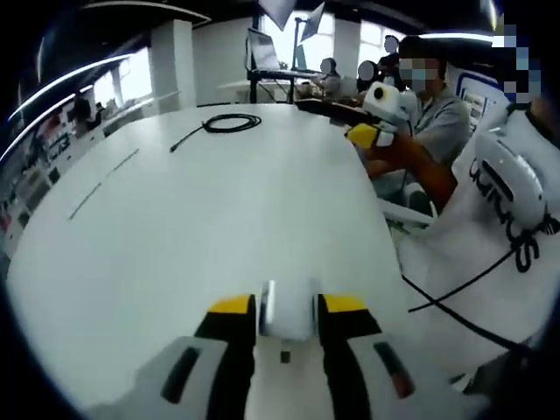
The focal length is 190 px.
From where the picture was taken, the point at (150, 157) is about 347 mm away.
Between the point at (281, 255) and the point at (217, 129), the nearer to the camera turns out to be the point at (281, 255).
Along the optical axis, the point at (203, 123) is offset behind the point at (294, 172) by 184 mm.
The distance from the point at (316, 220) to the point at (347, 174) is 125 mm.
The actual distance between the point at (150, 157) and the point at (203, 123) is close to 196 mm.
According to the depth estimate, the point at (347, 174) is 289 mm from the camera.
